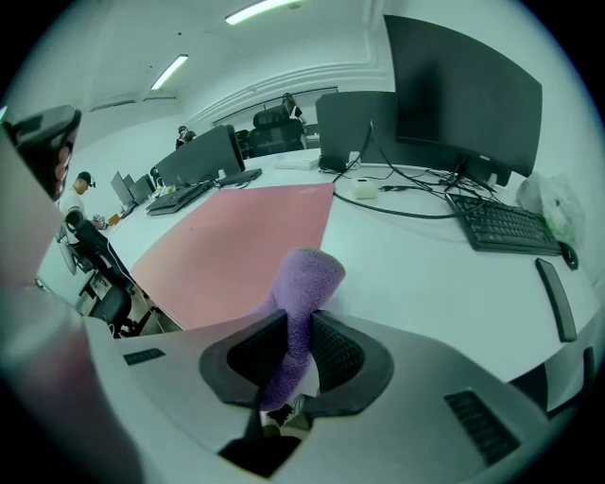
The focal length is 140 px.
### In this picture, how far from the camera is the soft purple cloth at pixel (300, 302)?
9.9 centimeters

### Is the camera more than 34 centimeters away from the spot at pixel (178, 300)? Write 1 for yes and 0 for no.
0

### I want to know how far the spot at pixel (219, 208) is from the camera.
37.1 centimeters

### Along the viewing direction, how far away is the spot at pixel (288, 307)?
9.9 centimeters

